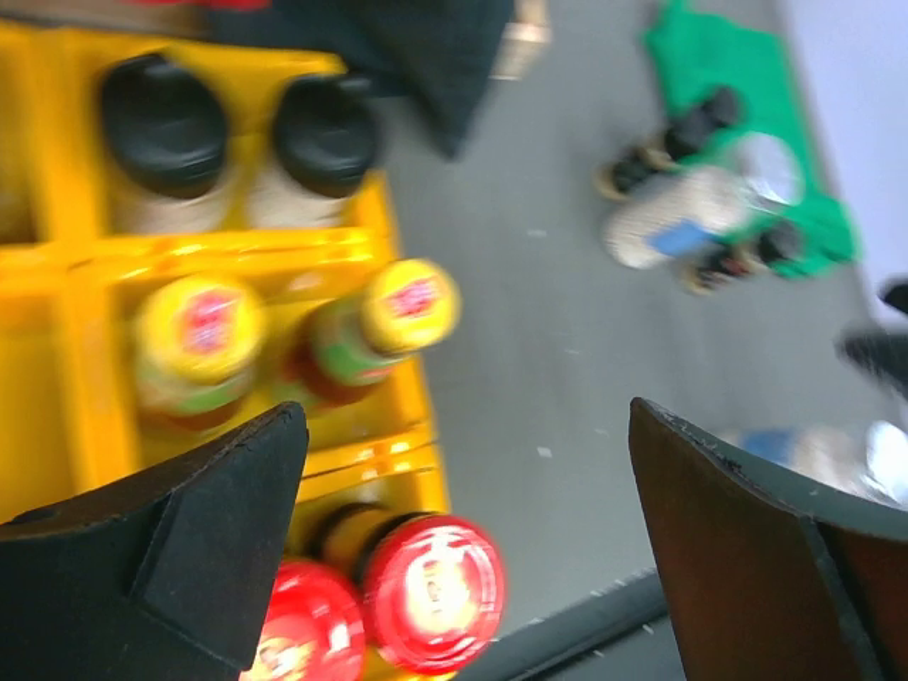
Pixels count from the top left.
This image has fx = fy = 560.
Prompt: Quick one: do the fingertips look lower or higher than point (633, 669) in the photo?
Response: higher

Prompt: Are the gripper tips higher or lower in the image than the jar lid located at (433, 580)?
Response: higher

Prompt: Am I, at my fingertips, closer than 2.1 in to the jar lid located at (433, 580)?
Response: no

